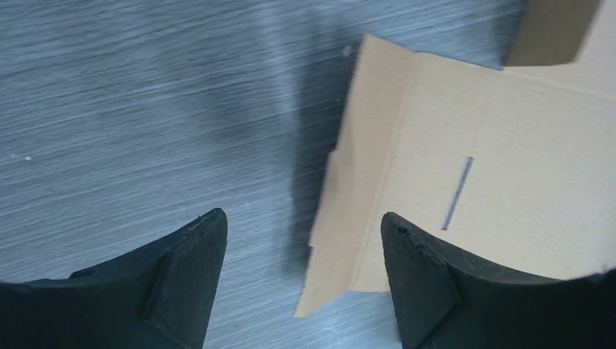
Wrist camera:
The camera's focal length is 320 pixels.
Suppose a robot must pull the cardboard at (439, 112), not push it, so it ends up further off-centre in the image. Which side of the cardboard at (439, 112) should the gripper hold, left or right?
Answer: Right
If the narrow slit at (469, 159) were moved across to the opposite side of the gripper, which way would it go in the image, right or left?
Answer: Left
